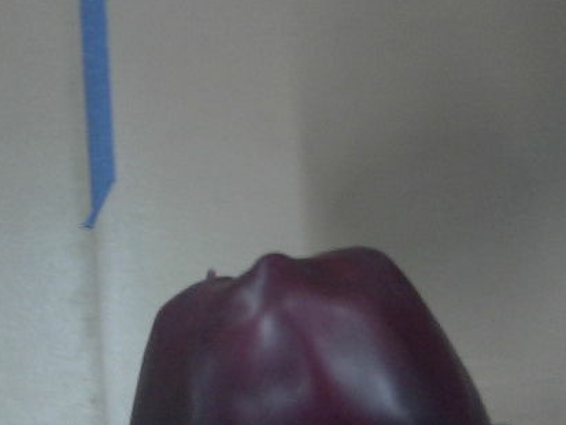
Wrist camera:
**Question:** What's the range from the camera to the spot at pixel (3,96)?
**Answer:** About 0.237m

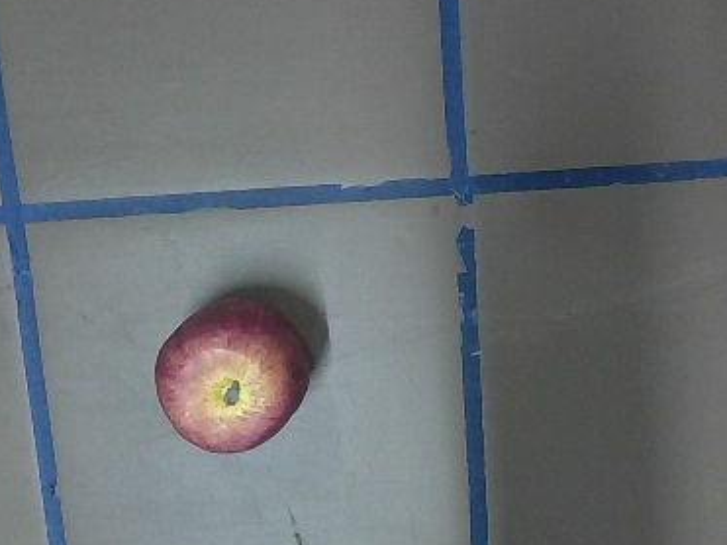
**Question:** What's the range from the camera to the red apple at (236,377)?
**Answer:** About 0.439m

